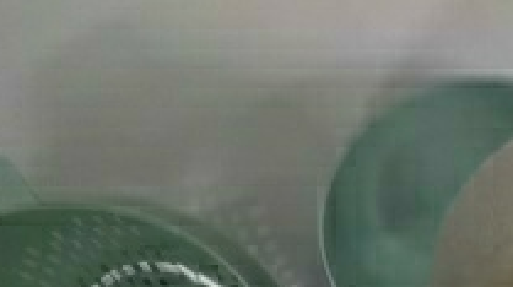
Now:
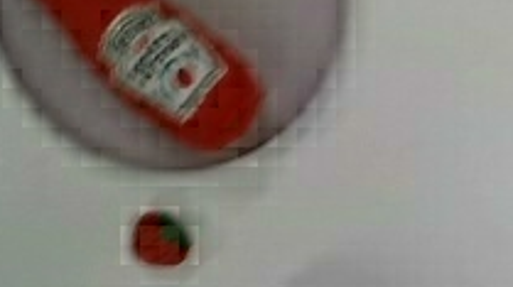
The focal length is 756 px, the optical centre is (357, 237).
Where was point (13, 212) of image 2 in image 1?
out of view
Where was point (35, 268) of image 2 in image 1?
out of view
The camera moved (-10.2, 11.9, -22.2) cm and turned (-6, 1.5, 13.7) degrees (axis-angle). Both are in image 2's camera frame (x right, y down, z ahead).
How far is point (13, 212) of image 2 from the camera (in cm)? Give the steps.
Same point in image 1: out of view, so can't triangulate
Estimated depth ≈ 55.0 cm
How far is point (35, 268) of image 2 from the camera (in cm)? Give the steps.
Same point in image 1: out of view, so can't triangulate
Estimated depth ≈ 55.8 cm
